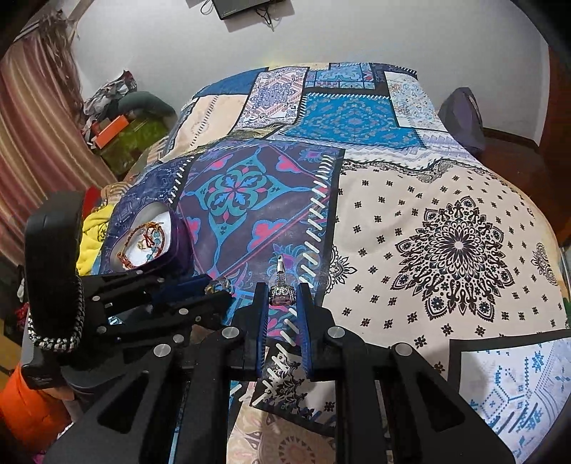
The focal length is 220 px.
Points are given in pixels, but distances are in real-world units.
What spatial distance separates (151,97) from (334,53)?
1308mm

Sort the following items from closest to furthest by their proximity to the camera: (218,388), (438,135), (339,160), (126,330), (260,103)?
(218,388)
(126,330)
(339,160)
(438,135)
(260,103)

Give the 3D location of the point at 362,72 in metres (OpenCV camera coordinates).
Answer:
(0.236, -0.463, 0.464)

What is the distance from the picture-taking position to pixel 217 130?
0.530 m

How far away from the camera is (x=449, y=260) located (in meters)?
0.110

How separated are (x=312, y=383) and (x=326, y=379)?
0.067 m

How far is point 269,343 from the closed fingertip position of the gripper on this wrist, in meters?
0.049

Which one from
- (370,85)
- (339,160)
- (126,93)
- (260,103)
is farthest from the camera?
(126,93)

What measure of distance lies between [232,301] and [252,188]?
0.116 meters

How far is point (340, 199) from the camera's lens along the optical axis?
194 mm

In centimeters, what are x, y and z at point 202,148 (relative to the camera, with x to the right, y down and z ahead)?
(-12.8, -14.6, 33.3)

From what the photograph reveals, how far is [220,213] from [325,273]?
123mm

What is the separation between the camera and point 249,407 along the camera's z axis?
124 millimetres

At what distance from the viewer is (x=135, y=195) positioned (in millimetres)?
306

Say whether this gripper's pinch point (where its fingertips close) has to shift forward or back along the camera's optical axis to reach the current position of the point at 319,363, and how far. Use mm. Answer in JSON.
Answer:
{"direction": "back", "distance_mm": 62}

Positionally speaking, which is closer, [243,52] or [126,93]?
[243,52]

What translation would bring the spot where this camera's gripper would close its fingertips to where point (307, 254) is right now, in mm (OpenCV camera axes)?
(23, -21, 58)

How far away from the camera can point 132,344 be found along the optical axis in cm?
10.1

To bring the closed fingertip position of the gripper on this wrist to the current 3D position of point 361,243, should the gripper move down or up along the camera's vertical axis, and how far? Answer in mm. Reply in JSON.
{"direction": "up", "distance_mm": 30}

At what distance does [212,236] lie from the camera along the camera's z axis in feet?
0.728

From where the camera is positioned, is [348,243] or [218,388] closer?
[218,388]

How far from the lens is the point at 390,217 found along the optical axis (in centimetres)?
16.8

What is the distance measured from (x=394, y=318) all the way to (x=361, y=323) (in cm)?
2.5

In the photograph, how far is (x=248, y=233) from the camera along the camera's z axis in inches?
8.16

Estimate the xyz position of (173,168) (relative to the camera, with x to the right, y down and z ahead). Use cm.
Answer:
(-15.9, -10.4, 29.8)

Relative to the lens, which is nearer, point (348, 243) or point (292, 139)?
point (348, 243)

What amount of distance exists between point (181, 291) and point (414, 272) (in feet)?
0.602
